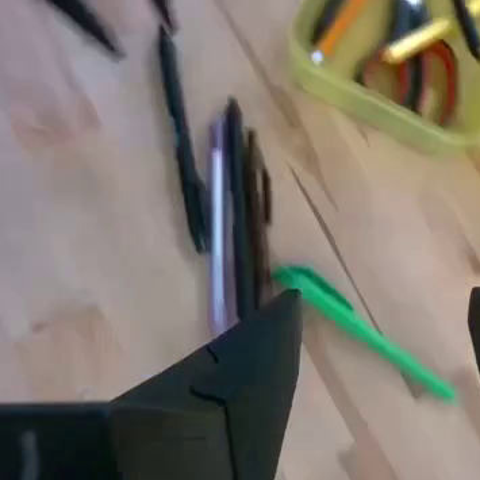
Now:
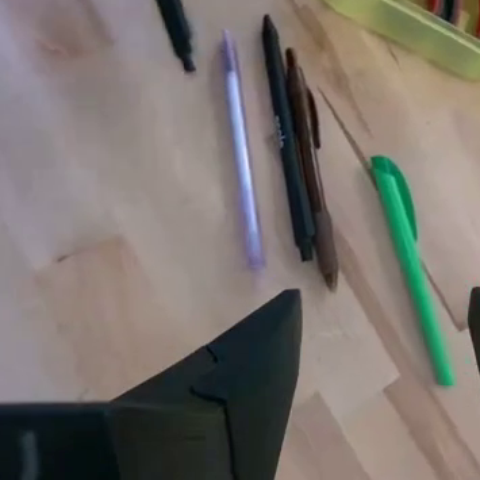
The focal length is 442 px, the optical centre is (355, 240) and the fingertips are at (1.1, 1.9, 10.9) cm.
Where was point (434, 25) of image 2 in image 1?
[395, 110]
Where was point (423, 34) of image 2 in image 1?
[386, 118]
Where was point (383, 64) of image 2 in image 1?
[351, 140]
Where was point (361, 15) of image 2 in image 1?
[330, 97]
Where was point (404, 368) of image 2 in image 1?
[360, 437]
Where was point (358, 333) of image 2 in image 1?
[315, 398]
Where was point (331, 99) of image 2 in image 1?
[300, 174]
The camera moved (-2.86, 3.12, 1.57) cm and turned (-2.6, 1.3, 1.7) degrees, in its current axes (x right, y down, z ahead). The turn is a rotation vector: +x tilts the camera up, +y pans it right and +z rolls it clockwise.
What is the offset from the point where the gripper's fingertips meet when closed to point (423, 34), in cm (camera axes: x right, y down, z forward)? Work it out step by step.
Same point in image 1: (386, 118)
Lens distortion: small
With the camera's turn undone = (386, 118) rotated by (2.6, -1.3, -1.7) degrees = (372, 96)
Disparity in y = 96 - 34 = 62 px
Pixels from centre = 96 - 240 = -144 px
Depth = (focal length × move down - pixels from centre × move ahead) / disparity = (442 × 3.12 - (-144) × 1.57) / 62 = (1379.04 - (-226.08)) / 62 = 1605.12 / 62 = 25.9 cm
Right of the camera = (x - centre x) × depth / focal length = (423 - 355) × 25.9 / 442 = 4.0 cm
Down from the camera = (y - centre y) × depth / focal length = (34 - 240) × 25.9 / 442 = -12.1 cm
Offset = (right, down, depth) - fingertips = (4.0, -12.1, 25.9) - (1.1, 1.9, 10.9) = (2.9, -14.0, 15.0) cm
Is that point where the fingertips would close? no
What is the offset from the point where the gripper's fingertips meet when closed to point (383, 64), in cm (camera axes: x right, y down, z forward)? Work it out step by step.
Same point in image 1: (351, 140)
Lens distortion: small
With the camera's turn undone = (351, 140) rotated by (2.6, -1.3, -1.7) degrees = (338, 119)
Disparity in y = 119 - 64 = 55 px
Pixels from centre = 119 - 240 = -121 px
Depth = (focal length × move down - pixels from centre × move ahead) / disparity = (442 × 3.12 - (-121) × 1.57) / 55 = (1379.04 - (-189.97)) / 55 = 1569.01 / 55 = 28.5 cm
Right of the camera = (x - centre x) × depth / focal length = (383 - 355) × 28.5 / 442 = 1.8 cm
Down from the camera = (y - centre y) × depth / focal length = (64 - 240) × 28.5 / 442 = -11.3 cm
Offset = (right, down, depth) - fingertips = (1.8, -11.3, 28.5) - (1.1, 1.9, 10.9) = (0.7, -13.2, 17.6) cm
Is that point where the fingertips would close? no
